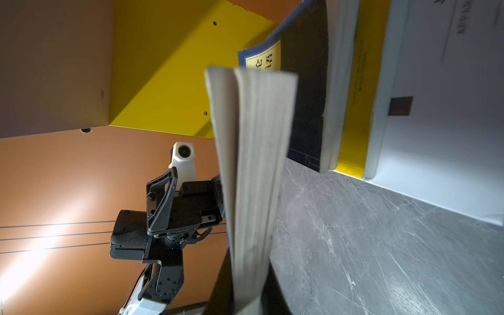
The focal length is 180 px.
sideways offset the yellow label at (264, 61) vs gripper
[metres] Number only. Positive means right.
0.028
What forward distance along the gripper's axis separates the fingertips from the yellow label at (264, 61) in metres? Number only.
0.198
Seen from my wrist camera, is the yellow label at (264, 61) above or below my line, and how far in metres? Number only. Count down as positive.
-0.083
